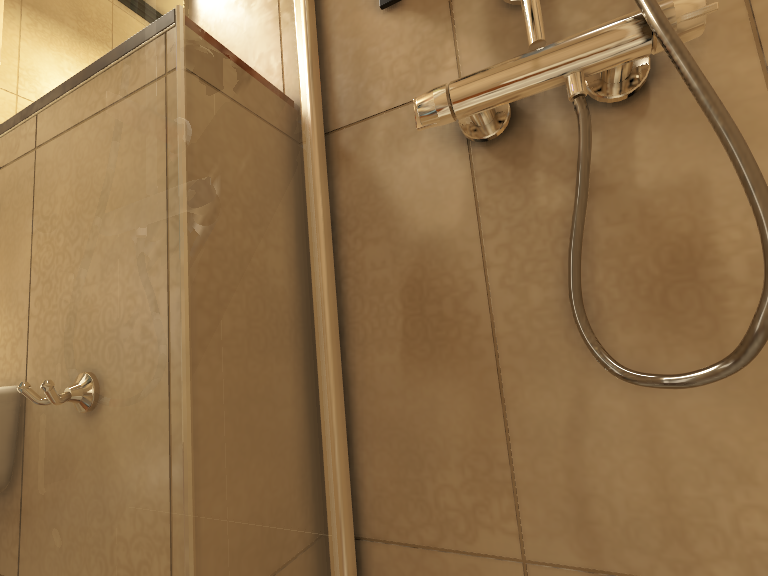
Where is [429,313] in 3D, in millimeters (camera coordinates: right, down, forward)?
(61, 34, 533)

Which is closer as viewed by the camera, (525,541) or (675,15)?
(675,15)

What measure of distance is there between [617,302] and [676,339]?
6.4 cm

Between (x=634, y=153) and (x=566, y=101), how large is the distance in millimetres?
102

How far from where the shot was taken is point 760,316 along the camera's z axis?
29.1 centimetres

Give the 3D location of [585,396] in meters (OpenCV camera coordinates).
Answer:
(0.224, 0.121, 0.444)

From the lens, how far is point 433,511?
507 millimetres

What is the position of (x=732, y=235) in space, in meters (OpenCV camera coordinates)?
(0.349, -0.053, 0.400)

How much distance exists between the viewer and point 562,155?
1.567ft

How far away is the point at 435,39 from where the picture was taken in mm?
567

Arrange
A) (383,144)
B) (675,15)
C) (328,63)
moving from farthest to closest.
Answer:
(328,63)
(383,144)
(675,15)

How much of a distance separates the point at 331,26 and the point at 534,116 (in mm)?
382

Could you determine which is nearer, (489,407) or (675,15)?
(675,15)

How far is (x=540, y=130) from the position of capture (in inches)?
19.35

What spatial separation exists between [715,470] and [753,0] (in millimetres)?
477

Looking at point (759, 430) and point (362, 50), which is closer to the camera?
point (759, 430)

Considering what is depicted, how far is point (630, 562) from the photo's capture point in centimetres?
41.2

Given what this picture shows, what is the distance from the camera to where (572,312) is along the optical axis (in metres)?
0.416

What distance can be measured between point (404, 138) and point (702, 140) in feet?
1.140

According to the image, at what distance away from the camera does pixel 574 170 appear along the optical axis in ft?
1.543

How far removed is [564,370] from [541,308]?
75mm

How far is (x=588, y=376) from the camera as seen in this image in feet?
1.457

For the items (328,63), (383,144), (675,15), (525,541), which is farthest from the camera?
(328,63)
